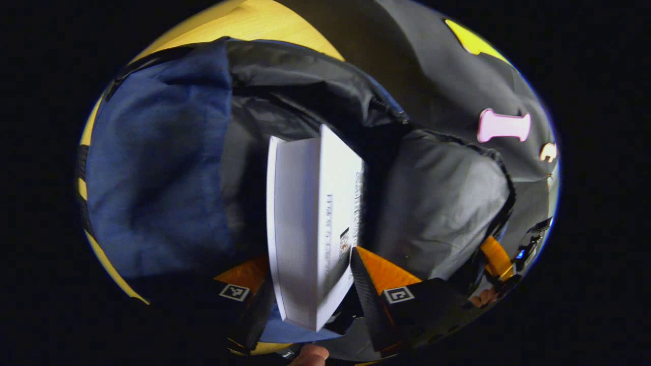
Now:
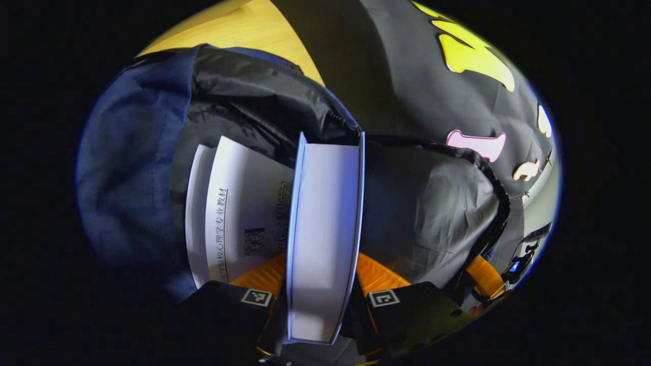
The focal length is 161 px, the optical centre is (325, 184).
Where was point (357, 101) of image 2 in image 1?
[392, 85]
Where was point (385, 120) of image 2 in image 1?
[422, 101]
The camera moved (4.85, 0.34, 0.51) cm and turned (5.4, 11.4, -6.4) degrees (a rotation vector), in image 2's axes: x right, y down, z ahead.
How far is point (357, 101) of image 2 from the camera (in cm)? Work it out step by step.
Same point in image 1: (392, 85)
Lens distortion: too large to triangulate
Estimated depth ~ 34.7 cm
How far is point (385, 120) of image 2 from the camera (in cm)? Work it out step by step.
Same point in image 1: (422, 101)
Lens distortion: too large to triangulate
Estimated depth ~ 35.4 cm
